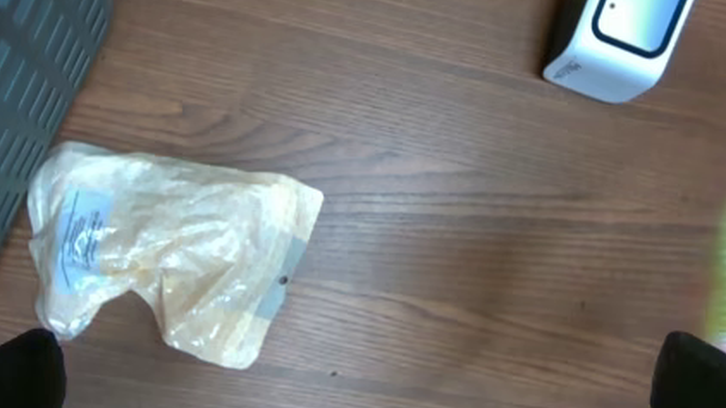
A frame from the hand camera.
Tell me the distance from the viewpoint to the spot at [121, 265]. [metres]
Approximately 0.409 m.

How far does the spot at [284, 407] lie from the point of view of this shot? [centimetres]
Approximately 45.8 cm.

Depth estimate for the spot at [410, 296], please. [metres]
Approximately 0.485 m.

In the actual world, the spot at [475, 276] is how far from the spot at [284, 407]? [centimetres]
Approximately 19.4 cm.

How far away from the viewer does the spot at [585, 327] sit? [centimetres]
Approximately 51.5 cm.

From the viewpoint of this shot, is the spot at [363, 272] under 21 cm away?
No.

